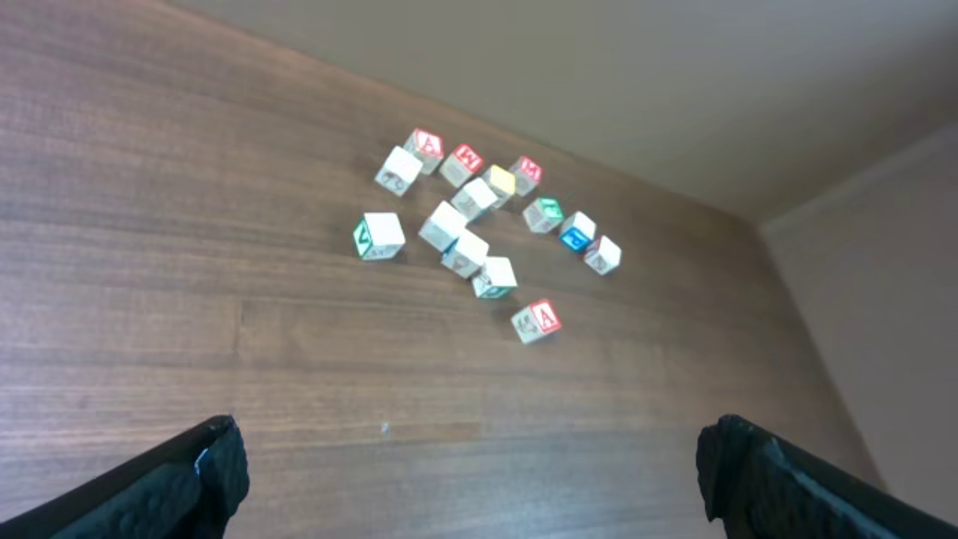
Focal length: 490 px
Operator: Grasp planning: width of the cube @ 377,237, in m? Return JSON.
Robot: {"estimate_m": 0.042}
